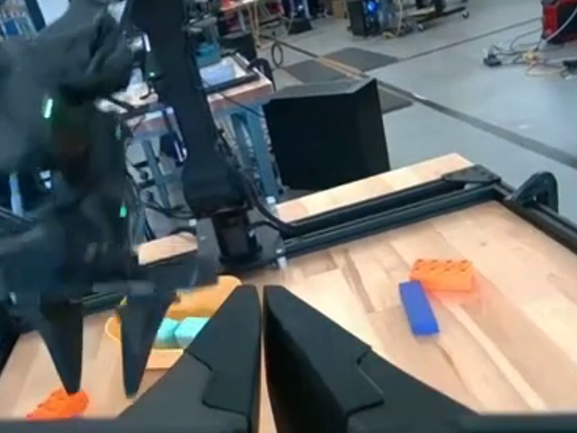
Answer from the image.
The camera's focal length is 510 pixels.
- point (532,63) z distance from camera: 160.6 inches.
- 3D distance between point (480,182) and point (105,400): 22.5 inches.
- depth at point (261,404): 18.6 inches.
- point (33,221) depth (from camera): 11.4 inches.
